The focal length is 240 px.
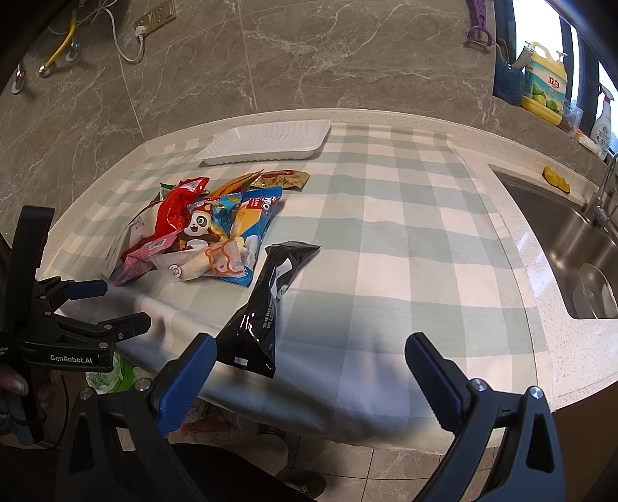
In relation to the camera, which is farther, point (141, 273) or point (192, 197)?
point (192, 197)

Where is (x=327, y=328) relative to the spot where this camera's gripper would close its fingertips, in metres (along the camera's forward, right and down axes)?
(0.070, 0.014, 0.017)

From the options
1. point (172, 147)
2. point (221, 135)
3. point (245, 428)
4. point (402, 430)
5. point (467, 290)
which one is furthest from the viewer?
point (245, 428)

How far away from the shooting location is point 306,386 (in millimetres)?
159

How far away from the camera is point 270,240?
0.914 feet

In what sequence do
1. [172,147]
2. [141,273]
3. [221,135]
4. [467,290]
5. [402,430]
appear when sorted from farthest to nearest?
1. [172,147]
2. [221,135]
3. [141,273]
4. [467,290]
5. [402,430]

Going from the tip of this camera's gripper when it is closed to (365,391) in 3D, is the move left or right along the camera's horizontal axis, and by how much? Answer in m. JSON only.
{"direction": "right", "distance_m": 0.040}

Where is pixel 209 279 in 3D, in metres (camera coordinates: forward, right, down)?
(0.248, -0.113, 0.015)

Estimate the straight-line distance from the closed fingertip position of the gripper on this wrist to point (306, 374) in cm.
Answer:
5.8

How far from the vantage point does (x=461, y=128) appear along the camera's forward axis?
0.413 meters

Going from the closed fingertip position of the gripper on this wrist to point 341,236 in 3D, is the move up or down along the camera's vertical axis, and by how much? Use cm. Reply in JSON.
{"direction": "up", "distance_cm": 7.2}

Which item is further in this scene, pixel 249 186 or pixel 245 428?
pixel 245 428

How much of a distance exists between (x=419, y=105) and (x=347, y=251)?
0.451 m

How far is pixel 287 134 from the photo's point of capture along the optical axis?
520mm

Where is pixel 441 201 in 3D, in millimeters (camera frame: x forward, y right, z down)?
(304, 195, -96)

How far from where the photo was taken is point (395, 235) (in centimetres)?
26.7

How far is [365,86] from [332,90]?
0.079 m

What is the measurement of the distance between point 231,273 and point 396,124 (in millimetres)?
505

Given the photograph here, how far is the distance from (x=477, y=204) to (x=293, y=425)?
1.255 feet

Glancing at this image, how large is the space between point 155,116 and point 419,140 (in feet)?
2.637

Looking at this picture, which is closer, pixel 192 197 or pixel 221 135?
pixel 192 197

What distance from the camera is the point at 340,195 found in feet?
1.064

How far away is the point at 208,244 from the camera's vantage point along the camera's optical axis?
0.821ft

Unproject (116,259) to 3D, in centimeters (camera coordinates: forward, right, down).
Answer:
(26.9, -29.3, -1.1)

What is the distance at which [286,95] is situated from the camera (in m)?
0.472

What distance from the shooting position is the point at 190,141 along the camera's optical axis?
59.1 cm

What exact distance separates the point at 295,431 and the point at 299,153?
0.401 m
